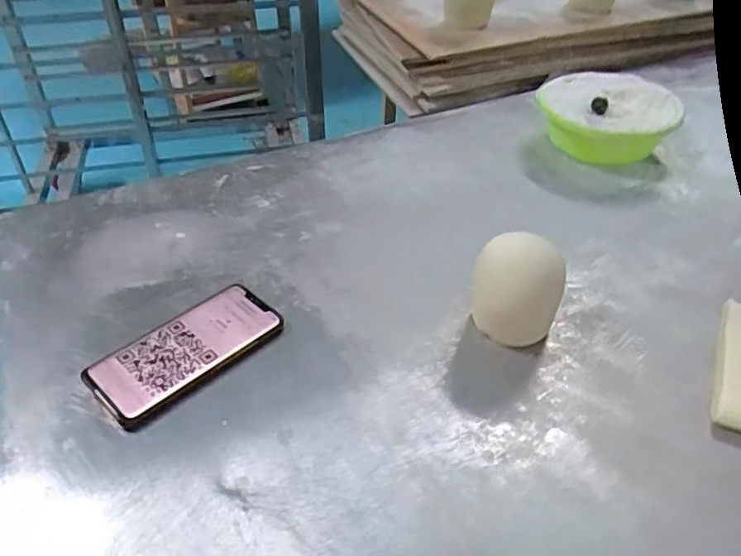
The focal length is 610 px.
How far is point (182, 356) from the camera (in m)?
0.511
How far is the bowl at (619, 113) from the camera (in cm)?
76.8
